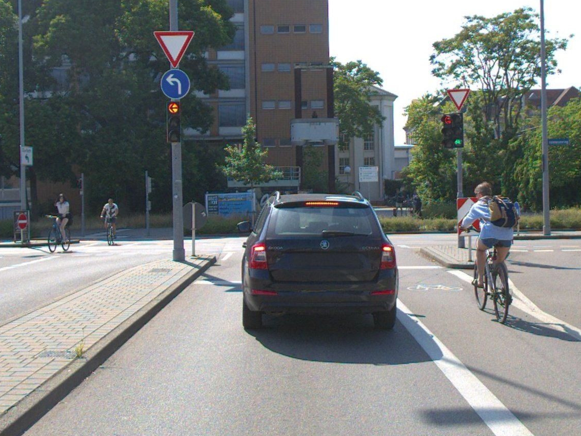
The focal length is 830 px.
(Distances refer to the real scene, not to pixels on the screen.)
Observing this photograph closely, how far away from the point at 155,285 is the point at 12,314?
7.88ft

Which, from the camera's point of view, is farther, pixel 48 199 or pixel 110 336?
pixel 48 199

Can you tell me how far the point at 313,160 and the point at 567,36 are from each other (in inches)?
953

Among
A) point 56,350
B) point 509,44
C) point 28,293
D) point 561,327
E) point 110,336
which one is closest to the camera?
point 56,350

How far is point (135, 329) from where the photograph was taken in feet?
29.1

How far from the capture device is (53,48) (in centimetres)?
5298

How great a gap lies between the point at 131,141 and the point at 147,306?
46.3 m

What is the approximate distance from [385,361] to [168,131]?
162 feet

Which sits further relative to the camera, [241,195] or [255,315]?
[241,195]

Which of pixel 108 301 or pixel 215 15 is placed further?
pixel 215 15

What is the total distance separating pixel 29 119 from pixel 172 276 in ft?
136

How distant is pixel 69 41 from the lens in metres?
52.6

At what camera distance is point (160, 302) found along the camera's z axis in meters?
10.6

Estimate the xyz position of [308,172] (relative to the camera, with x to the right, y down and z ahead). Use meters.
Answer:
(1.51, -3.52, 67.24)

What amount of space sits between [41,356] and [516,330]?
5060 mm

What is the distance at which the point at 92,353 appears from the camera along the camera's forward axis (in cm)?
733

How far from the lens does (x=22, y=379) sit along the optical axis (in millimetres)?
6329

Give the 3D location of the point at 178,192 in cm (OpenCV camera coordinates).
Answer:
(-845, -186, 6260)

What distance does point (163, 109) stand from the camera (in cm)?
5670

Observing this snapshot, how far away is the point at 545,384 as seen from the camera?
6.65 m

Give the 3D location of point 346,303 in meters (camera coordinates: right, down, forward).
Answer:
(0.57, 0.82, 8.38)

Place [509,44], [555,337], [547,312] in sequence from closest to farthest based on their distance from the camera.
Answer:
1. [555,337]
2. [547,312]
3. [509,44]

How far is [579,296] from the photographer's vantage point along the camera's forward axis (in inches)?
478
